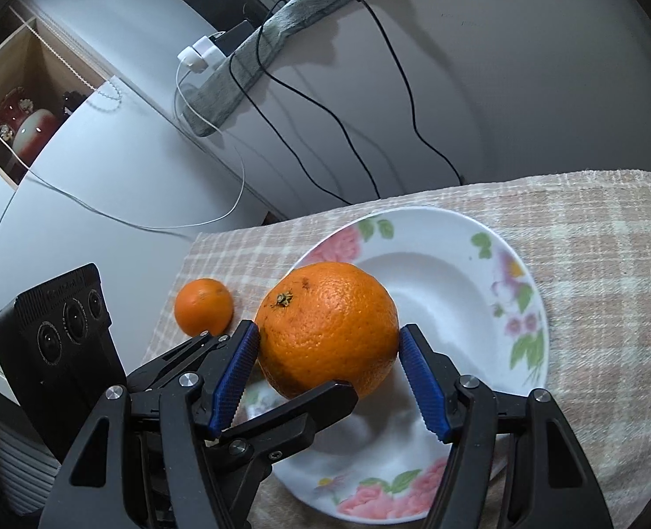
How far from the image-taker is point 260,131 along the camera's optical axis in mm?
431

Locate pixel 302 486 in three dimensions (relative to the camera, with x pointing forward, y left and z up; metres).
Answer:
(0.107, 0.012, -0.117)

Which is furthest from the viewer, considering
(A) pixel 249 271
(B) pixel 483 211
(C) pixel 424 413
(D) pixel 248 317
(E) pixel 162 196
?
(E) pixel 162 196

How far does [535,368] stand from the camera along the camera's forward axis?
0.076m

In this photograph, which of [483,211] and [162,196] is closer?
[483,211]

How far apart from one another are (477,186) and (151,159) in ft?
1.799

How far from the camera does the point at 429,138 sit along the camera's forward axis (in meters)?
0.337

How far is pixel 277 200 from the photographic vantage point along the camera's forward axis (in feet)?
2.032

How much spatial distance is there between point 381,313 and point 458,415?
0.179 ft

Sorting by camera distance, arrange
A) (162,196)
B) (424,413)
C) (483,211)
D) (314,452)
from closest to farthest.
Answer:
1. (424,413)
2. (314,452)
3. (483,211)
4. (162,196)

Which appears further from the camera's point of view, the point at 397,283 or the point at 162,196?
the point at 162,196

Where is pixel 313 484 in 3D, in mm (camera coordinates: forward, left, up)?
(106, 6, -116)

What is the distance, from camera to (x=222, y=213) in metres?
0.560

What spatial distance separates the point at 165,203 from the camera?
459mm

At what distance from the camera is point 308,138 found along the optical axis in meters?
0.419

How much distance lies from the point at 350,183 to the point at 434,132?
197mm

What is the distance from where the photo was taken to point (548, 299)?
107mm

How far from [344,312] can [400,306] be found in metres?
0.068

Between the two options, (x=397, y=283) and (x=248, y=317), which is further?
(x=248, y=317)

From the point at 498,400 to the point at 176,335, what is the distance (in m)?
0.404

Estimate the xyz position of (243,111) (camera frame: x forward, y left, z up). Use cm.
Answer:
(39.1, 14.1, 26.0)

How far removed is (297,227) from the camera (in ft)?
0.943

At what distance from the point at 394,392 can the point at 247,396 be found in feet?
0.314
